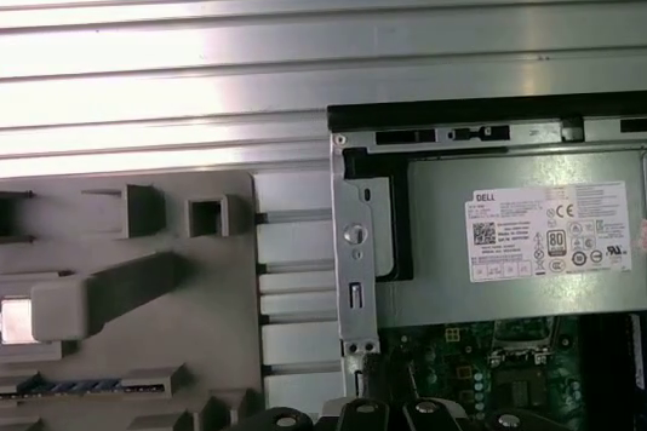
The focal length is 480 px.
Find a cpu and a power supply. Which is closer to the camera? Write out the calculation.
Cpu: pixel (18, 321), depth ≈ 35.2 cm
Power supply: pixel (524, 236), depth ≈ 22.4 cm
Depths: 22.4 < 35.2
Closer: power supply
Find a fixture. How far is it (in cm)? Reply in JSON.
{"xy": [154, 367], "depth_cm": 36.8}
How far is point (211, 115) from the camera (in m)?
0.381
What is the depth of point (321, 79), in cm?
38.4
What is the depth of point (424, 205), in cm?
22.3
